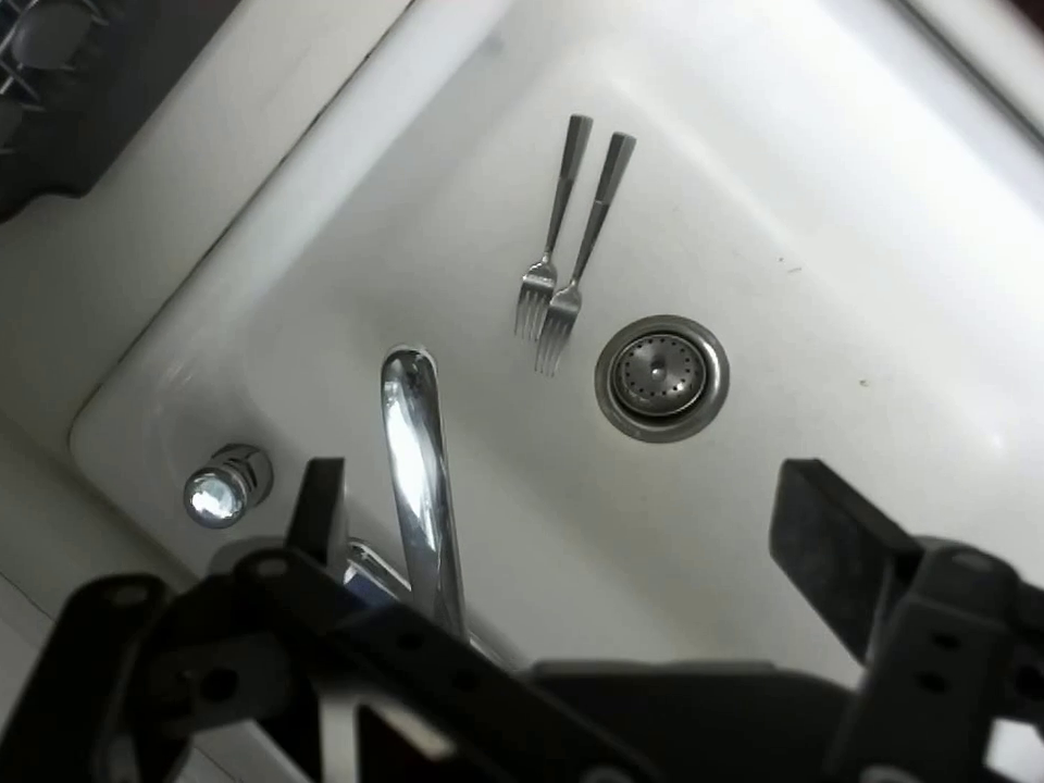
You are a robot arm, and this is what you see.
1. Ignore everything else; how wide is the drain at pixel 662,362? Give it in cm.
11.3 cm
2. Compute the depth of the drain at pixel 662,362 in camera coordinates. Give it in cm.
69.6 cm
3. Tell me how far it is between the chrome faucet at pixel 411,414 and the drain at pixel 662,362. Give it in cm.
40.4 cm
